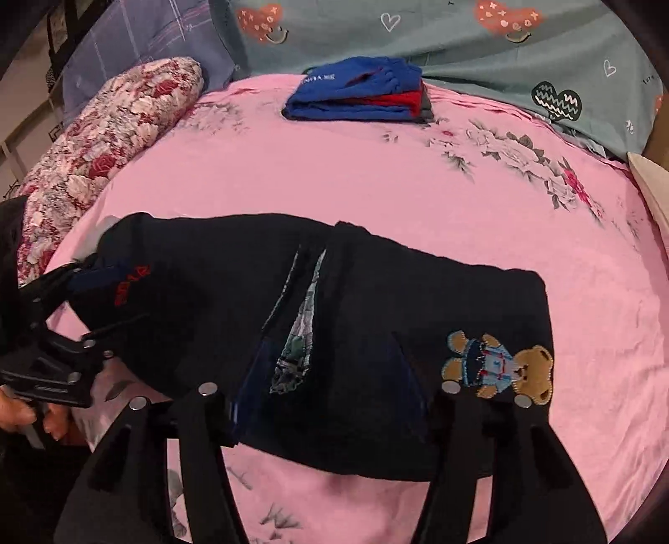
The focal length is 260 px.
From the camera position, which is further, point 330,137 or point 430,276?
point 330,137

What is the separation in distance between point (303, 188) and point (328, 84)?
223mm

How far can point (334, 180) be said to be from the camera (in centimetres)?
27.9

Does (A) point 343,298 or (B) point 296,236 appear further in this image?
(B) point 296,236

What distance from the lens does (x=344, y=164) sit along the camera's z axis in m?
0.296

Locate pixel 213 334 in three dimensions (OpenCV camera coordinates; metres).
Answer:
(-0.078, 0.040, 0.154)

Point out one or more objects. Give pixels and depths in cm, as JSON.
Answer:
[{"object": "pants", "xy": [334, 301], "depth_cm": 14.3}]

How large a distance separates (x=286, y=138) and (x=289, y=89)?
252 mm

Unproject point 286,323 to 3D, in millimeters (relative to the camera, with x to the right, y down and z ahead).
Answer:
(-26, 29, 145)

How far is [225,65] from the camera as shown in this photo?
49.9 centimetres

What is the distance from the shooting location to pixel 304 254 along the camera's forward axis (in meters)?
0.171

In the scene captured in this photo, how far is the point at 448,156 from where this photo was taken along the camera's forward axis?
0.292 meters

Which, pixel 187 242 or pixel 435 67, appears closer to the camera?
pixel 187 242

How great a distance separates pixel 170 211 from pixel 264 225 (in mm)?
196

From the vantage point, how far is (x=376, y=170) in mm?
283

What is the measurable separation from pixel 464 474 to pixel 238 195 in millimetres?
315

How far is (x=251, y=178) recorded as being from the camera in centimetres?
30.3

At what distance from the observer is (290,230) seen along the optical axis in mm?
186
